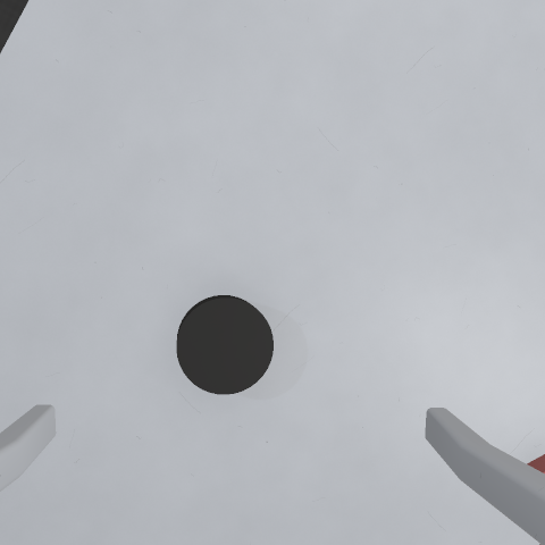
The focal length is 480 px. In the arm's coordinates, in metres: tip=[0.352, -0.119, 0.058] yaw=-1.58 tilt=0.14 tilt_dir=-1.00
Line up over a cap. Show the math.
Cap: pixel (224, 344)
Where the gripper would land: (211, 335)
Error right in the picture ≈ 0.007 m
Error up in the picture ≈ -0.005 m
Picture right, in the arm's axes = (cos(yaw), sin(yaw)) = (cos(-1.58), sin(-1.58)) = (-0.009, -1.000)
Picture up, in the arm's axes = (-sin(yaw), cos(yaw)) = (1.000, -0.009)
Move = error right × picture right + error up × picture up = 0.007 × (-0.009, -1.000) + (-0.005) × (1.000, -0.009) = (-0.005, -0.007) m
Goal = tip + move = (0.352, -0.119) + (-0.005, -0.007) = (0.347, -0.126) m
Distance to move = √((-0.005)² + (-0.007)²) = 0.009 m
Lined up before moving (within 0.02 m)? 0.009 < 0.02, so yes
